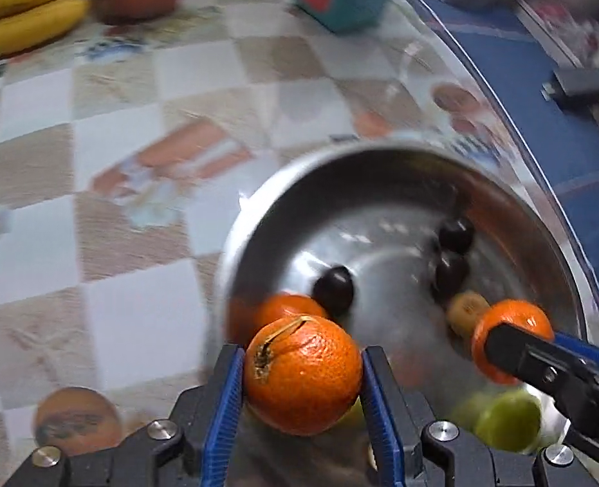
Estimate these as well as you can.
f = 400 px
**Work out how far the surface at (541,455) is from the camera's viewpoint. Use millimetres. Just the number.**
64

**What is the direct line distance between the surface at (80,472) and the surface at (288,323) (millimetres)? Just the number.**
71

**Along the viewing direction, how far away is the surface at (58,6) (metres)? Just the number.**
0.249

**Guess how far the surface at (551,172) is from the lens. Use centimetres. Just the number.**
31.2

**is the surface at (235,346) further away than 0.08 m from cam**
yes

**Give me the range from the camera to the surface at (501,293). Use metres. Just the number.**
0.245

